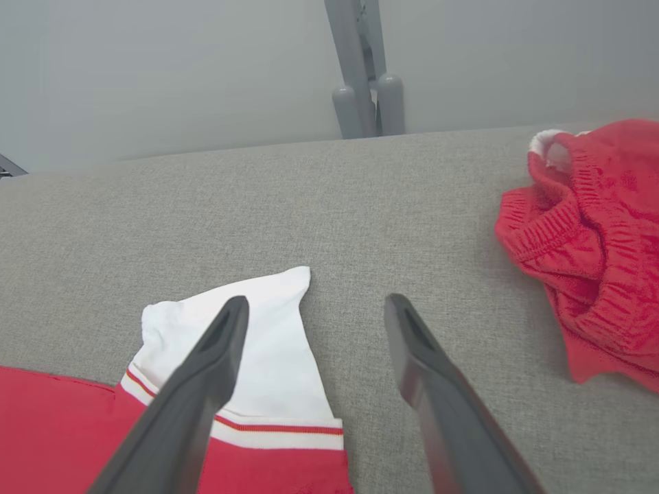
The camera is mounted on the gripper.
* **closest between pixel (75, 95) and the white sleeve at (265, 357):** the white sleeve at (265, 357)
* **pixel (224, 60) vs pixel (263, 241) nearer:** pixel (263, 241)
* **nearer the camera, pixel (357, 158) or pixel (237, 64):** pixel (357, 158)
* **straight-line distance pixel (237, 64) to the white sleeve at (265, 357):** 506 millimeters
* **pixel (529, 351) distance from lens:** 195 millimeters
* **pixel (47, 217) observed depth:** 384 millimeters
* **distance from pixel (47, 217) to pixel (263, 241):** 303 millimeters
